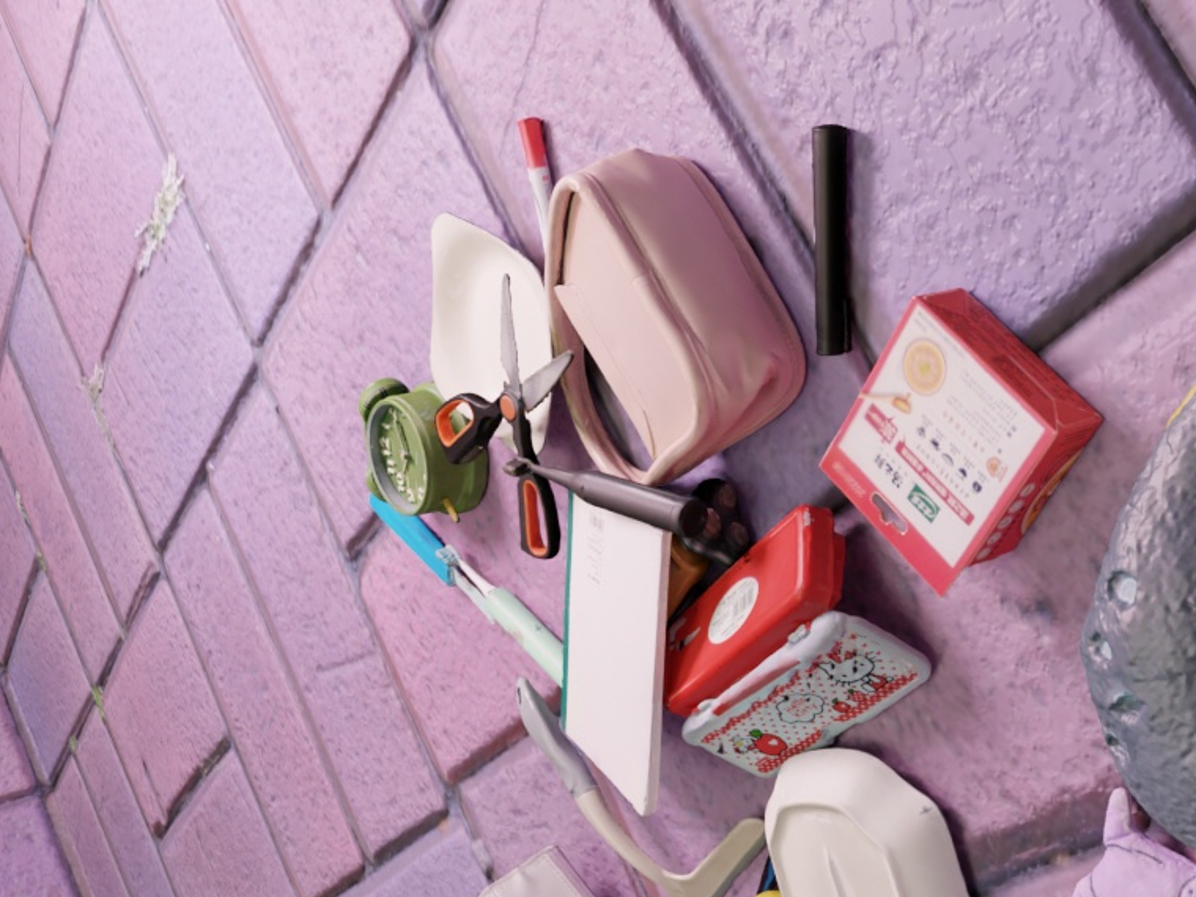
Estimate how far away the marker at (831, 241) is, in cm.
84.0
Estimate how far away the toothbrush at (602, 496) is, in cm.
98.7
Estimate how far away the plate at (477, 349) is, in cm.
111.0
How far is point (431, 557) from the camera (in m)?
1.293
